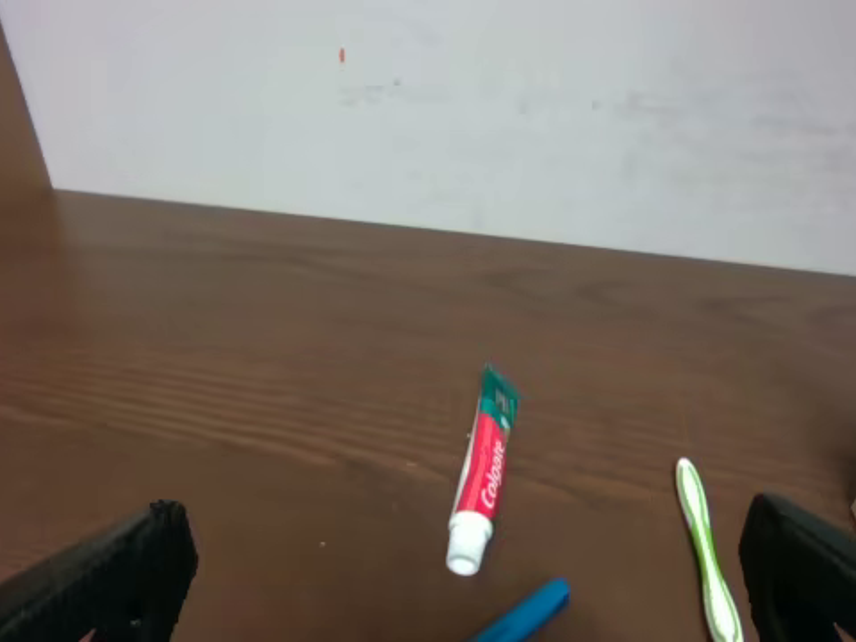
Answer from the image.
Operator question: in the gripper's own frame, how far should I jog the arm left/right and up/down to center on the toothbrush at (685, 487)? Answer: 128 mm right; 150 mm down.
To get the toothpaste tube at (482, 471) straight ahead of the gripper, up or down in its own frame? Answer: Down.
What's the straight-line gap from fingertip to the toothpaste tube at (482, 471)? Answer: 216 mm.
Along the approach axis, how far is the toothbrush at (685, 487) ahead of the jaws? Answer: 176 mm.
